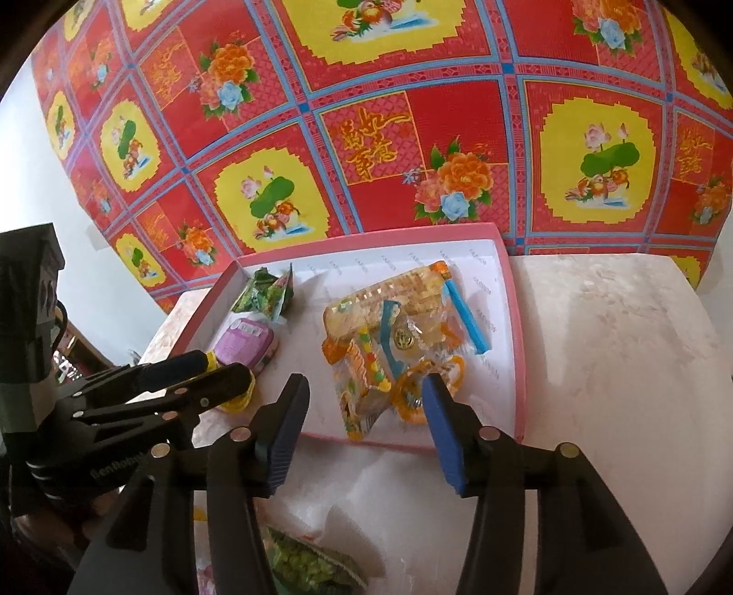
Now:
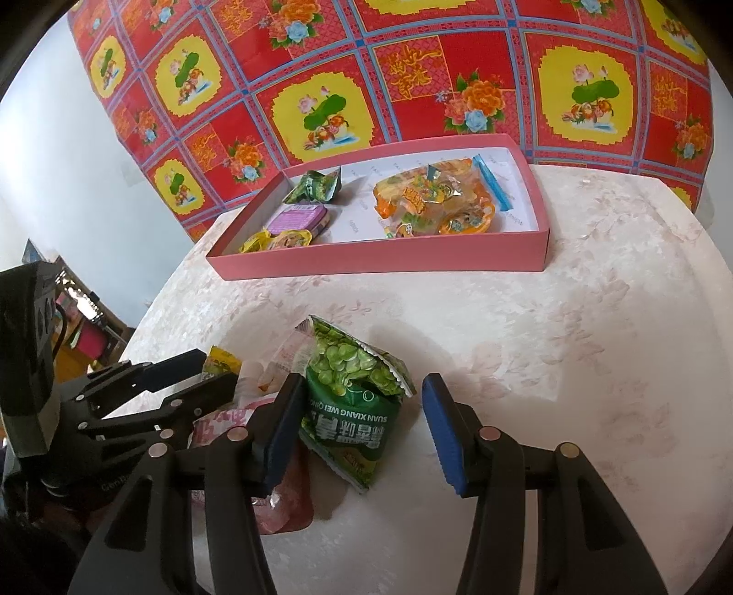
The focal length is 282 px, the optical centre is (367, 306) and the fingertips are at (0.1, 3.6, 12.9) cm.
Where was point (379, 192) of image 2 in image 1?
[327, 324]
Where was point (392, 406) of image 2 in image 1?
out of view
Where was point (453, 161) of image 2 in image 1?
[422, 270]
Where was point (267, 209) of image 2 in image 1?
[220, 309]
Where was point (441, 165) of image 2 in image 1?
[407, 280]
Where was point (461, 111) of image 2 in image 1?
[436, 194]
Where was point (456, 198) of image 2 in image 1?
[418, 348]
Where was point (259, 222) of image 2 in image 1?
[213, 327]
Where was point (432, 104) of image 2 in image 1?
[399, 186]
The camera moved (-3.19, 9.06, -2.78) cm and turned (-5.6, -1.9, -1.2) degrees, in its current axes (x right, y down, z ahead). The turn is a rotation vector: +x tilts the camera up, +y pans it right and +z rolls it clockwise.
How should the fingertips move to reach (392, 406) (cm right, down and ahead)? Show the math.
Same point in image 1: out of view, so can't triangulate
Depth ≈ 11.0 cm
Right of the camera ≈ 1.0 cm
Down from the camera ≈ 4.1 cm
Offset = (right, down, depth) − fingertips = (1.0, 4.1, 11.0) − (0.1, 3.6, 12.9) = (0.9, 0.5, -1.9) cm
Would closing now pinch that exact spot? yes
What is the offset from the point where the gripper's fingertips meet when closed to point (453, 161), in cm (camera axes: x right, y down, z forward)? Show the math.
Same point in image 1: (422, 270)
Lens distortion: too large to triangulate
Depth ≈ 22.9 cm
Right of the camera ≈ 8.0 cm
Down from the camera ≈ -13.6 cm
Offset = (right, down, depth) − fingertips = (8.0, -13.6, 22.9) − (0.1, 3.6, 12.9) = (7.9, -17.2, 10.0) cm
Would closing now pinch that exact spot? no
